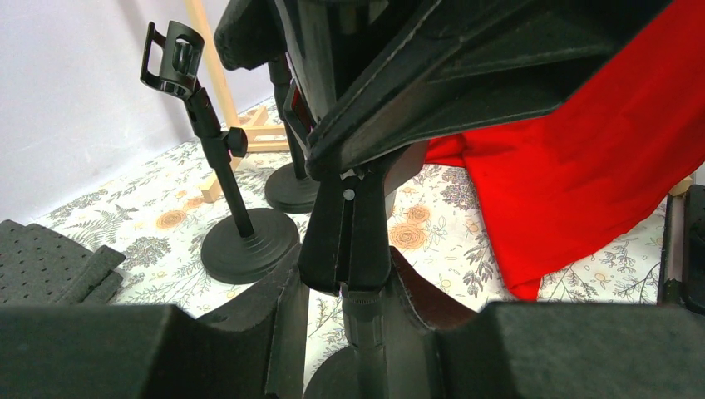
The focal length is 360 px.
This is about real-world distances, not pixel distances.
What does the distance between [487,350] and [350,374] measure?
0.887ft

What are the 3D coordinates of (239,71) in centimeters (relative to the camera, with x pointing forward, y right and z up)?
(73.4, -23.8, 27.1)

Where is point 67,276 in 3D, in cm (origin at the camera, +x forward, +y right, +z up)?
(38.9, -31.5, -8.0)

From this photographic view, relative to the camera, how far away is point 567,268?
1.170 ft

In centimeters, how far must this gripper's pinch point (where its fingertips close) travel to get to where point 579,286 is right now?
29.5

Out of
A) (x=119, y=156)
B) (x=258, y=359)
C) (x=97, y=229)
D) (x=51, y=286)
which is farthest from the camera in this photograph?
(x=119, y=156)

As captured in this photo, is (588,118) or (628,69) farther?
(588,118)

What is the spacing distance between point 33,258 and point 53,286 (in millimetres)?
67

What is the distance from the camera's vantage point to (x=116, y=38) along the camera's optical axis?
0.543 m

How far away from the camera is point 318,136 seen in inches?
3.27

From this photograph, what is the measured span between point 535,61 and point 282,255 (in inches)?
13.65

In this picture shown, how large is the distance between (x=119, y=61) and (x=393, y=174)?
1.963ft

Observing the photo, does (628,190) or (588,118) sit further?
(588,118)

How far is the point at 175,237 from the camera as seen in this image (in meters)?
0.448

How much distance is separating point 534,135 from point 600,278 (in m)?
0.229

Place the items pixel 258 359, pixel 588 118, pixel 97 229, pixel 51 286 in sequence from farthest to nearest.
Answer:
pixel 97 229, pixel 588 118, pixel 51 286, pixel 258 359

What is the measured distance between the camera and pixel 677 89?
13.69 inches

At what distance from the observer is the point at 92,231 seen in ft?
1.548

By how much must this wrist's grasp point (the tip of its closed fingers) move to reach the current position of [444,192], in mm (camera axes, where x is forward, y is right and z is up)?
(321, 121, 33)

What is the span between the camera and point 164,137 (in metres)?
0.652

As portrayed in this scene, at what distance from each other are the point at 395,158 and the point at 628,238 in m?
0.369

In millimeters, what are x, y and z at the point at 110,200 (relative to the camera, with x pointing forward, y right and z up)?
(527, -364, 4)

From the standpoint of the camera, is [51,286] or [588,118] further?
[588,118]

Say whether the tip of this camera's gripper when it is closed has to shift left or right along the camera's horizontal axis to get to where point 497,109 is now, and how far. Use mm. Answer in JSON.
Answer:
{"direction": "right", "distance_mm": 42}

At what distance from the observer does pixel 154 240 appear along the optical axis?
0.446m

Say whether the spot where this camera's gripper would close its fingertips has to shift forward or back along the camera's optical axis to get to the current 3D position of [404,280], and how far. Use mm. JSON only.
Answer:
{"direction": "back", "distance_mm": 47}

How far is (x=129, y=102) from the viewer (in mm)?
586
